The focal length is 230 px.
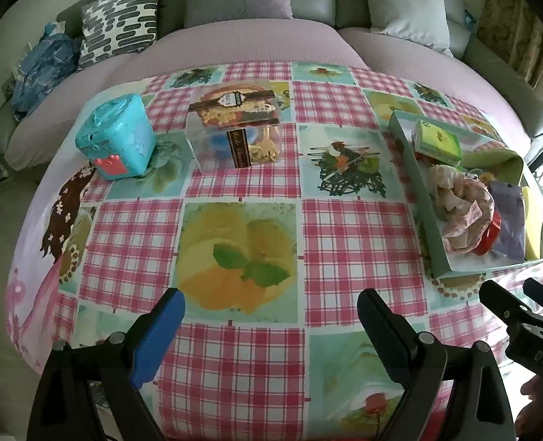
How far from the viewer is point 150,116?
1.005 feet

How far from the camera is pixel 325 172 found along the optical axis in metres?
0.245

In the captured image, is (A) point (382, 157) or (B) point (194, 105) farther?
(A) point (382, 157)

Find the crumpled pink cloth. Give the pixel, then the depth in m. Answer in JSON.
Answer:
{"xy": [460, 206], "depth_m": 0.163}

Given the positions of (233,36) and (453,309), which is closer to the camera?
(453,309)

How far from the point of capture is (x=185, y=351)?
0.160 m

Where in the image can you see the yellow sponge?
[531,225]

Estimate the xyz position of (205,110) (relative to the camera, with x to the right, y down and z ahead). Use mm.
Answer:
(-68, -115, 212)

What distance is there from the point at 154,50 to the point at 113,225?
0.663 m

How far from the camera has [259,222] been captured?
0.218 m

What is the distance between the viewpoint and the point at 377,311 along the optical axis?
85 mm

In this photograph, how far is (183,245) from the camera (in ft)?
0.682

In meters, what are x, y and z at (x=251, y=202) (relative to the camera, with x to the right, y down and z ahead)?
(-0.020, -0.018, 0.228)

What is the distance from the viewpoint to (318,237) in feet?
0.687

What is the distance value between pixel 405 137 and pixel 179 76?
1.397 feet

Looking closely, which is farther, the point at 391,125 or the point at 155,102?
the point at 155,102

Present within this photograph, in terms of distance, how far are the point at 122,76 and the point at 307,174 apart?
62.0 cm

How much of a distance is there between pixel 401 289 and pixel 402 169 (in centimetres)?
15.2

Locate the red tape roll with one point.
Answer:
[492,233]

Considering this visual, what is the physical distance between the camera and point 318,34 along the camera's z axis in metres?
0.521
